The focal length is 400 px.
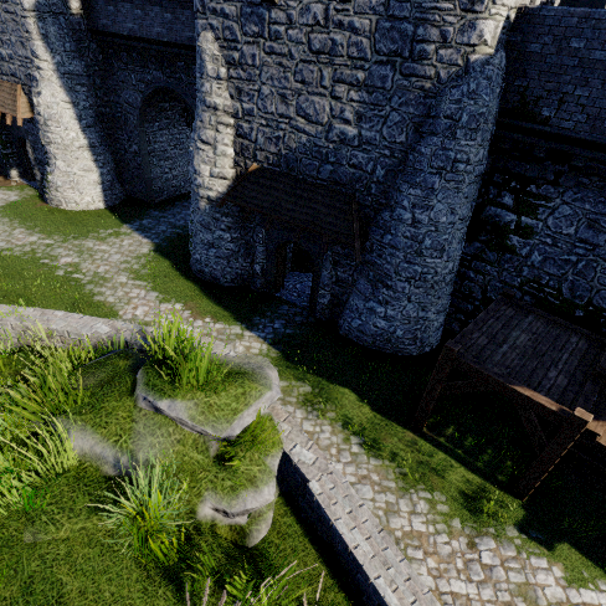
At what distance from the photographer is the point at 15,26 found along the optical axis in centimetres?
1939

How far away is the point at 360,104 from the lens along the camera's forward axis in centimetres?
1235

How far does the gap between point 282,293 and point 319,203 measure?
5133mm

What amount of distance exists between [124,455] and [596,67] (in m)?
13.1

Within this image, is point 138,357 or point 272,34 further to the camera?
point 272,34

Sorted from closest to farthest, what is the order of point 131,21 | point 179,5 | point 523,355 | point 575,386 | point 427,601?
point 427,601 → point 575,386 → point 523,355 → point 179,5 → point 131,21

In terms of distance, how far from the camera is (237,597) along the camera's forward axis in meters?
3.87

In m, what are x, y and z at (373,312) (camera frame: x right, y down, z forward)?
(2.49, 0.38, 14.23)

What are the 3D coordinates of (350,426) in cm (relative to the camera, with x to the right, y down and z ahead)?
(140, 368, 1152)

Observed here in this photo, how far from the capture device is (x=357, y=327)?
14644 millimetres

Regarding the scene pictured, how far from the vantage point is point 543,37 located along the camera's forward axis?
10.7 metres

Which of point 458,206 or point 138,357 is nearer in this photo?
point 138,357

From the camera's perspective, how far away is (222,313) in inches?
636

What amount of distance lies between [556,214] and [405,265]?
4.55 metres

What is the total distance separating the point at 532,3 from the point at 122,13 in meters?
17.2

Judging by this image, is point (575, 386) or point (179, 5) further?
point (179, 5)

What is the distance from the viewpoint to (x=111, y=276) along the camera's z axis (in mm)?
17667

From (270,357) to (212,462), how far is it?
9414 millimetres

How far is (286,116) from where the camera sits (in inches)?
544

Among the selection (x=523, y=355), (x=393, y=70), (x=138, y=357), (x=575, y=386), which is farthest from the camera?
(x=393, y=70)

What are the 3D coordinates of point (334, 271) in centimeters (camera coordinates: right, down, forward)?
(121, -116, 1545)

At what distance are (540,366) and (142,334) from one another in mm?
9273

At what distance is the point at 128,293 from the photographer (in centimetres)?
1669
